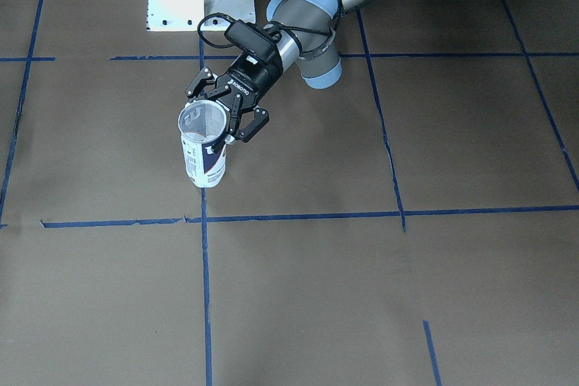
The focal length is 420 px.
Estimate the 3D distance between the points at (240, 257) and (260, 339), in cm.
15.0
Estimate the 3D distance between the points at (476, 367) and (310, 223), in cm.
37.9
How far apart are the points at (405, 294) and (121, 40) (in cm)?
83.2
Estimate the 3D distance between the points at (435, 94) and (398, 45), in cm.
15.7
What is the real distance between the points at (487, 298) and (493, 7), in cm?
77.1
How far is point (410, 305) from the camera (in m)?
0.783
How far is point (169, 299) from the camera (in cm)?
77.2
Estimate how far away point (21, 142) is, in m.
0.885
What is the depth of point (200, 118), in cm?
72.4
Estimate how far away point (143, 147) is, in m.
0.891
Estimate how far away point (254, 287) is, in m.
0.787
